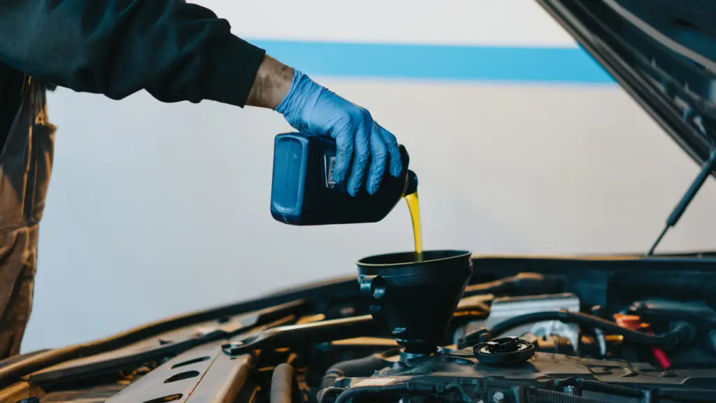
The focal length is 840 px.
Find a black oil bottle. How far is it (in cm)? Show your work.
Location: (321, 189)
Edges: (273, 174), (415, 192)
Size in the image = sqrt((415 - 273)^2 + (192 - 174)^2) = 143 px
Physical size: about 18.7 cm
Distance from the camera = focal length * physical size / size in the image = 840 * 18.7 / 143 = 109.8 cm
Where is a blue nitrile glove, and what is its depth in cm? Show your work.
Location: (345, 131)
Edges: (291, 86), (398, 175)
Size in the image = sqrt((398 - 291)^2 + (175 - 86)^2) = 139 px
Physical size: about 19.1 cm
Distance from the camera = focal length * physical size / size in the image = 840 * 19.1 / 139 = 115.4 cm
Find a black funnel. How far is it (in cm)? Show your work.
Location: (416, 293)
Edges: (373, 306), (472, 275)
Size in the image = sqrt((472 - 373)^2 + (306 - 275)^2) = 104 px
Physical size: about 13.1 cm
Distance from the camera = focal length * physical size / size in the image = 840 * 13.1 / 104 = 105.8 cm
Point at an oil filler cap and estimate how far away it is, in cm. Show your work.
Location: (504, 351)
Edges: (473, 352), (534, 350)
Size in the image = sqrt((534 - 473)^2 + (352 - 350)^2) = 61 px
Physical size: about 7.6 cm
Distance from the camera = focal length * physical size / size in the image = 840 * 7.6 / 61 = 104.7 cm
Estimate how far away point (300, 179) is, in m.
1.082
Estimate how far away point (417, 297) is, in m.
1.051
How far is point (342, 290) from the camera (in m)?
1.527
